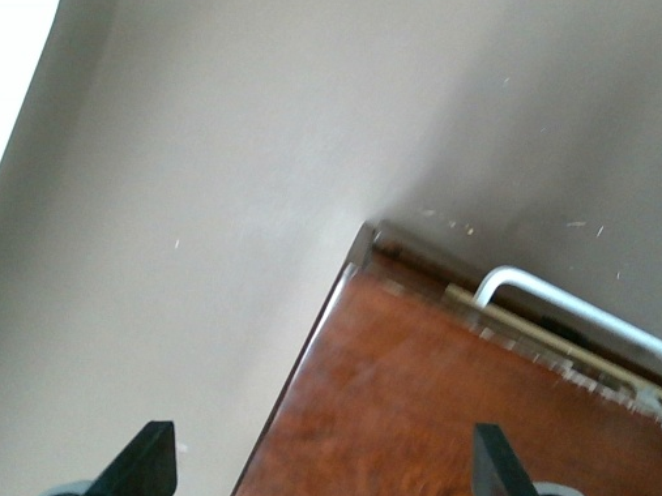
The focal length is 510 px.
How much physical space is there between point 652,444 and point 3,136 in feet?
1.911

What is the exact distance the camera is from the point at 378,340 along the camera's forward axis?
289mm

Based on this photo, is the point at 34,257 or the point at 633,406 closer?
the point at 633,406

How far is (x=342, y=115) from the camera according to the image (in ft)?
1.561

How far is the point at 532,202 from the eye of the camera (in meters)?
0.468

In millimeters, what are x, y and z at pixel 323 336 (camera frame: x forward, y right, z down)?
(293, -4, 51)

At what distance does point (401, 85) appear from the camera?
1.528ft

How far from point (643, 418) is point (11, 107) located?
0.569 metres

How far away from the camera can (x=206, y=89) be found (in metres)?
0.487

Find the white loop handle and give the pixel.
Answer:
(589, 317)

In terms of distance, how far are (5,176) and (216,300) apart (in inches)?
9.65

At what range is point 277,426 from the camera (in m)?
0.304

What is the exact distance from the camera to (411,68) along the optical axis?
46.2 cm

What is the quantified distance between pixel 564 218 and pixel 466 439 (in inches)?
10.40

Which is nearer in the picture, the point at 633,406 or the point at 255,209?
the point at 633,406

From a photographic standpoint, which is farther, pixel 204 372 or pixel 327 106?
pixel 204 372

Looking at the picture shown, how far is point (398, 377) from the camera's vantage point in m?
0.291

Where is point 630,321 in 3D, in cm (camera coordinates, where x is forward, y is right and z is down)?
(47.4, 29.0, 7.2)

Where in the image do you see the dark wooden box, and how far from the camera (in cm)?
(430, 407), 29.2 cm
